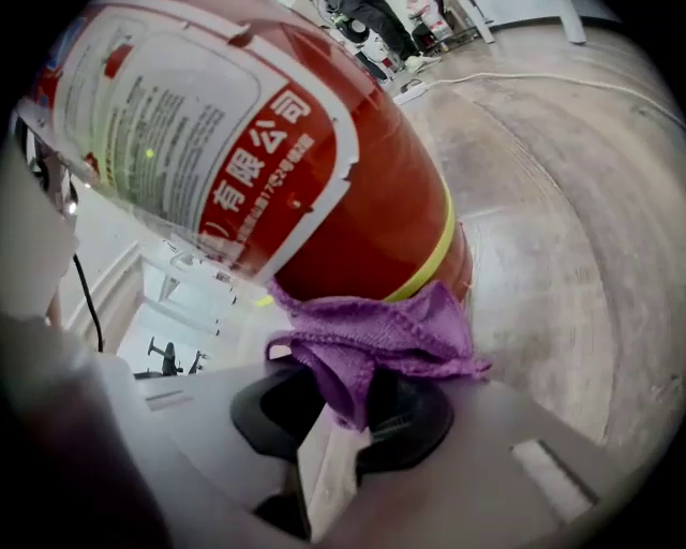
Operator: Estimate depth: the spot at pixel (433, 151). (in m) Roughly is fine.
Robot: 0.19 meters.
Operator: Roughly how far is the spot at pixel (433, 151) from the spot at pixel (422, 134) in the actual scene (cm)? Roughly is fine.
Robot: 8 centimeters.
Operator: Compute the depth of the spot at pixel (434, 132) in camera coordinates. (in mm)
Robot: 208 millimeters.
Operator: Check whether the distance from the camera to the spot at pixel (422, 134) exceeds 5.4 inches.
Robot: Yes.
